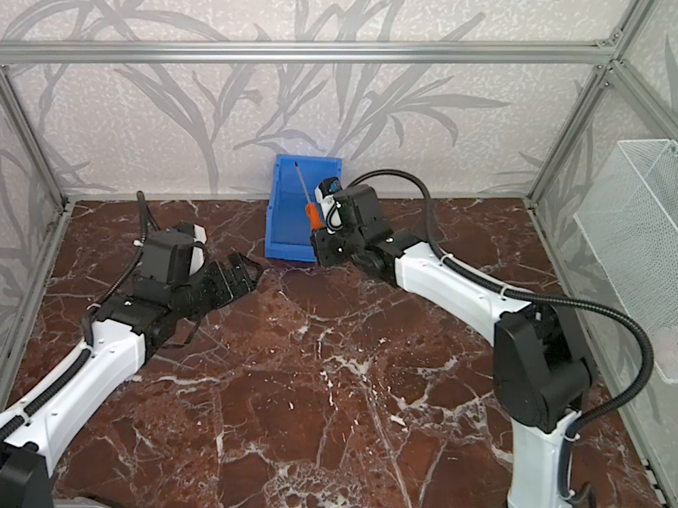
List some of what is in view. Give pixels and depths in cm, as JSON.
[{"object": "horizontal aluminium frame bar", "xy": [1, 52], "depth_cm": 95.5}]
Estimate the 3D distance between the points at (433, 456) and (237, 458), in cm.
33.3
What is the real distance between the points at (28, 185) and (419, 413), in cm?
96.9
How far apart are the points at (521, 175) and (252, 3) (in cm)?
77.6
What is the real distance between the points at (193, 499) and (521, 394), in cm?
54.4
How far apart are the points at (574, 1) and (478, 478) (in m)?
0.86
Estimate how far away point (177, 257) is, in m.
0.65
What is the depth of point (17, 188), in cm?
110.1
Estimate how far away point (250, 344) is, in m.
0.99
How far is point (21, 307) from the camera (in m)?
1.09
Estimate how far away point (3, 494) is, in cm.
41.1
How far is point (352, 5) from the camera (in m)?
0.92
